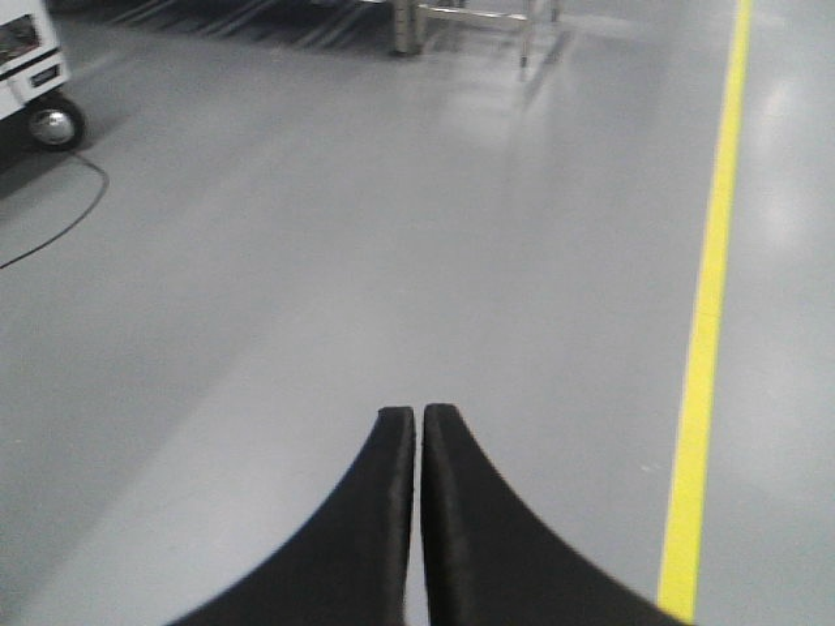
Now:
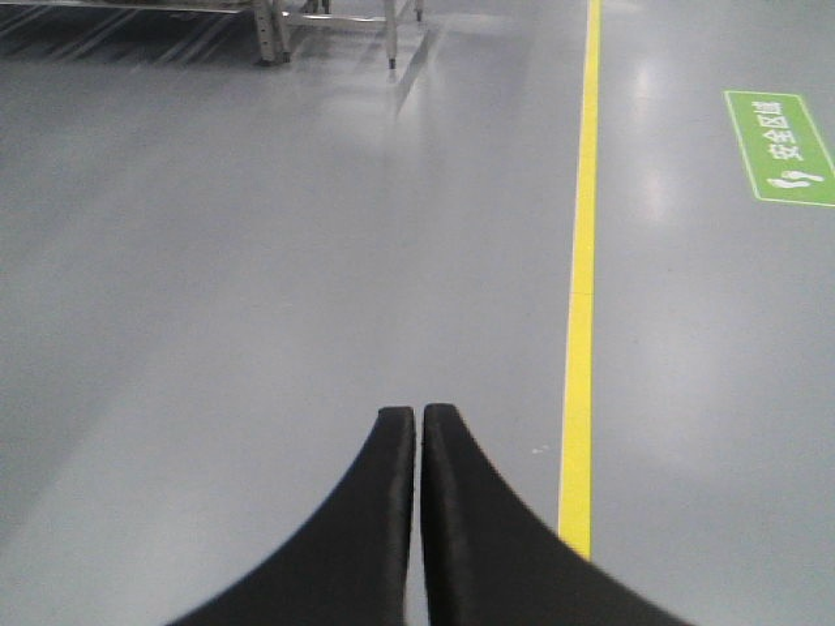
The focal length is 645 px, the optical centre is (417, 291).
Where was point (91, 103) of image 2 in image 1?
[234, 81]
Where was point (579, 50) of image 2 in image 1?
[721, 61]
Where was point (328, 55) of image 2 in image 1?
[460, 50]
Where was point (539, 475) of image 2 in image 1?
[647, 494]
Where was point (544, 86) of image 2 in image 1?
[680, 96]
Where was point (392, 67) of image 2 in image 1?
[523, 66]
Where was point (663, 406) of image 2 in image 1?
[788, 442]
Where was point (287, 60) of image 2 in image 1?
[420, 52]
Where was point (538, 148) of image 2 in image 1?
[669, 159]
